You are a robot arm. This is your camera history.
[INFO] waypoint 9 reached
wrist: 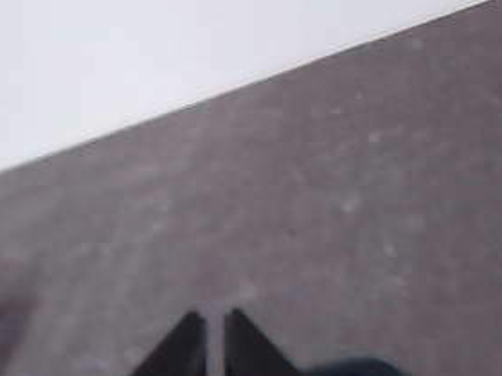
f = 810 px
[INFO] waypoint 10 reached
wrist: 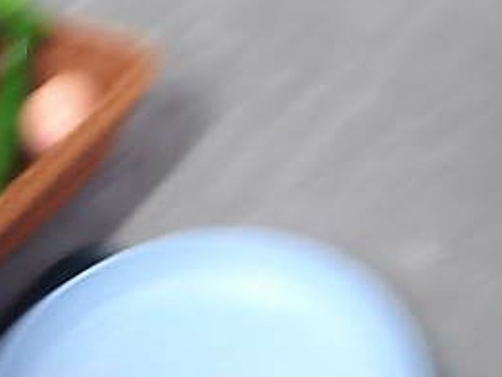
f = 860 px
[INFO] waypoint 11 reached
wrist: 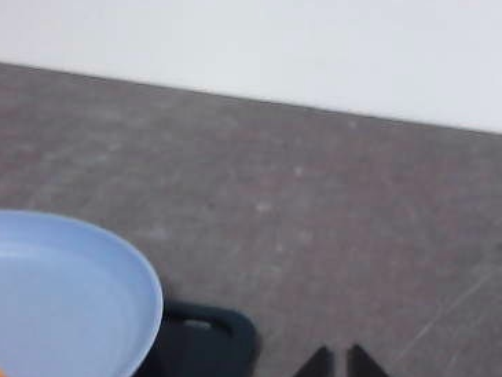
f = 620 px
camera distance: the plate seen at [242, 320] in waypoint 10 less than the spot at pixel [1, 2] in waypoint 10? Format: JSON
{"value": true}
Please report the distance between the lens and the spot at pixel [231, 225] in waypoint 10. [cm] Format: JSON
{"value_cm": 50.8}
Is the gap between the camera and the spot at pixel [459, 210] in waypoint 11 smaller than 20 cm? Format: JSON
{"value": false}
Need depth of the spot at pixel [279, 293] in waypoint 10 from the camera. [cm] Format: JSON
{"value_cm": 44.4}
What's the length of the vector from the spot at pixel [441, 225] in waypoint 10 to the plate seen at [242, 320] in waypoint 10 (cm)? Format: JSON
{"value_cm": 13.5}
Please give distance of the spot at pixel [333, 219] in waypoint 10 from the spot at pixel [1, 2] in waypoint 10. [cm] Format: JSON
{"value_cm": 25.5}
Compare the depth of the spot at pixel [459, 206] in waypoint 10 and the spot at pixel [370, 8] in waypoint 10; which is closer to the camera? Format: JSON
{"value": "spot at pixel [459, 206] in waypoint 10"}
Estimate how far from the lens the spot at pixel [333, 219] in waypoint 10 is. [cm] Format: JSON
{"value_cm": 50.7}
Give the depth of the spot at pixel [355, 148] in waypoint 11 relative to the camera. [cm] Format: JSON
{"value_cm": 61.9}
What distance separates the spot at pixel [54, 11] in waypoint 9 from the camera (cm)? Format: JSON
{"value_cm": 76.0}
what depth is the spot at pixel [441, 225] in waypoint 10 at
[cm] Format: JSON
{"value_cm": 49.8}
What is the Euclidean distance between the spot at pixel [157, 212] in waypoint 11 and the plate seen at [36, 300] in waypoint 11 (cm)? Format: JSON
{"value_cm": 13.1}
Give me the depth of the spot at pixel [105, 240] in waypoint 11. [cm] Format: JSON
{"value_cm": 37.7}
